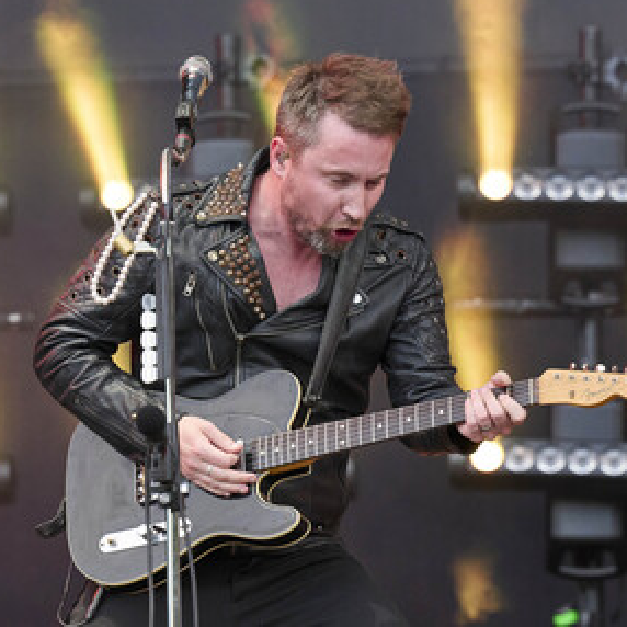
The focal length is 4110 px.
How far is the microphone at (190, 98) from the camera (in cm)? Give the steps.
Edge pixels: (194, 54), (185, 160)
Real size across the view ≈ 16.1 cm
Size in the image = √((194 - 185)² + (160 - 54)²) = 106 px
Depth = focal length × real size / size in the image = 4110 × 16.1 / 106 = 624.3 cm
